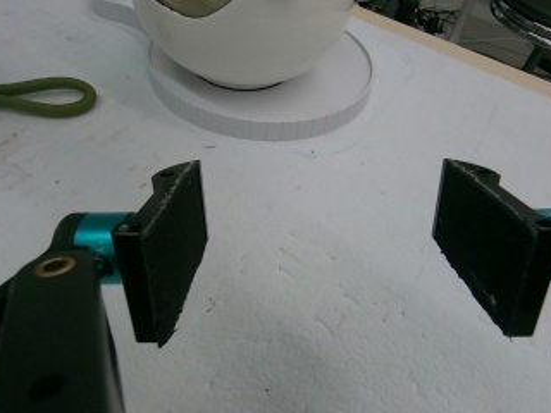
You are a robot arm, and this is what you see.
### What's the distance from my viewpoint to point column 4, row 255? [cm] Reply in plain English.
The estimated depth of point column 4, row 255 from the camera is 17.4cm.

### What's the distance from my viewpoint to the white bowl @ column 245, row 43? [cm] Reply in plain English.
The estimated depth of the white bowl @ column 245, row 43 from the camera is 19.6cm.

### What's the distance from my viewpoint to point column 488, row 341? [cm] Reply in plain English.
The estimated depth of point column 488, row 341 from the camera is 16.6cm.

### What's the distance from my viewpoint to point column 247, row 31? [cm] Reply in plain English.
The estimated depth of point column 247, row 31 from the camera is 18.9cm.

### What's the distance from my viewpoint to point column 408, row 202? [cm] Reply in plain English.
The estimated depth of point column 408, row 202 from the camera is 21.6cm.

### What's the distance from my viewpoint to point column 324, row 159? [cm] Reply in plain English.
The estimated depth of point column 324, row 159 from the camera is 23.2cm.

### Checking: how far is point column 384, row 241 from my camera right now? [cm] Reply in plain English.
Point column 384, row 241 lies at roughly 19.6cm from the camera.

